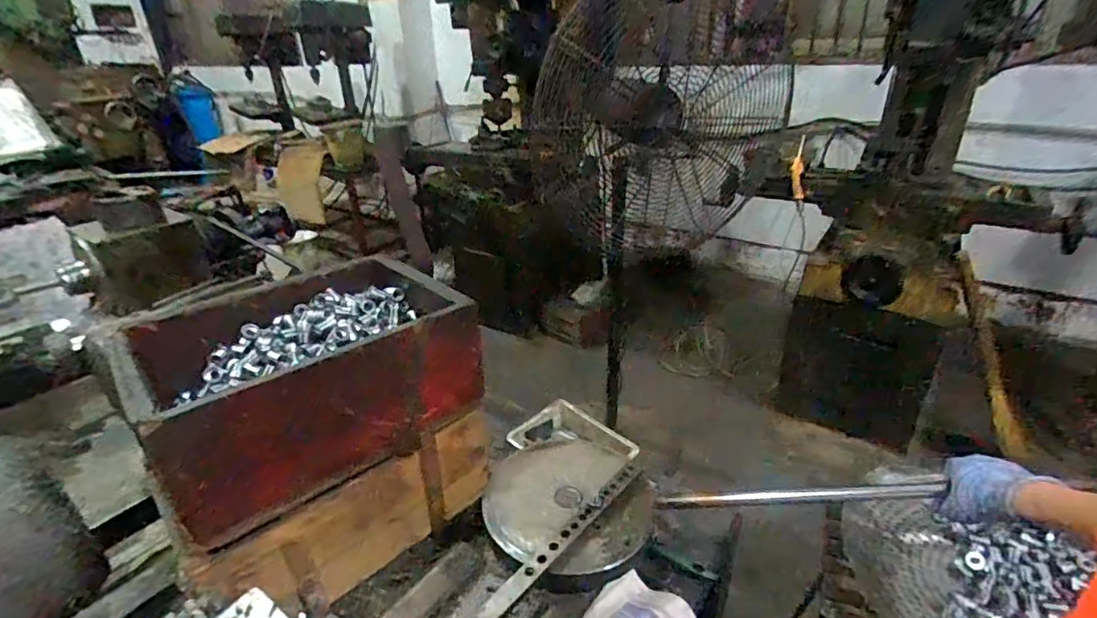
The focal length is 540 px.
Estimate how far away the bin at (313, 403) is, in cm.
65.3
